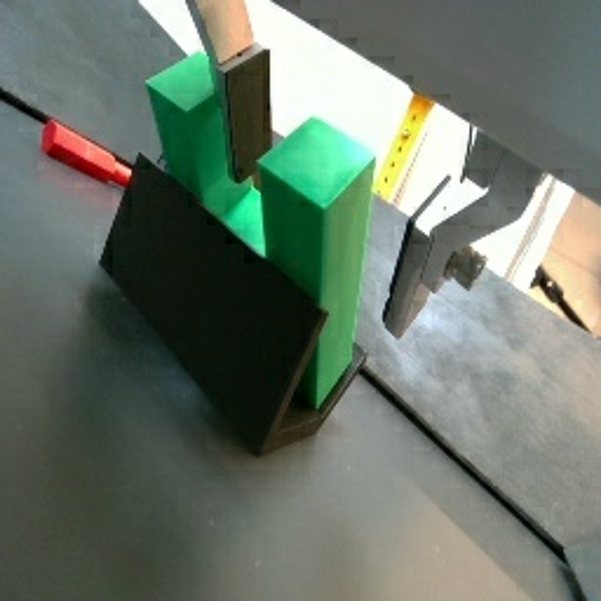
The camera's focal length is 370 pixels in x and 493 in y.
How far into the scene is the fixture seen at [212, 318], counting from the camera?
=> 0.156 m
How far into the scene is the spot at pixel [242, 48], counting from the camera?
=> 0.138 m
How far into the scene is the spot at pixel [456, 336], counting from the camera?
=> 0.381 m
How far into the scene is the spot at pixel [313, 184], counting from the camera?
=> 0.118 m
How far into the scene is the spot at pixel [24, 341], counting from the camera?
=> 0.112 m
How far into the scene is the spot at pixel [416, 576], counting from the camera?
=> 0.140 m
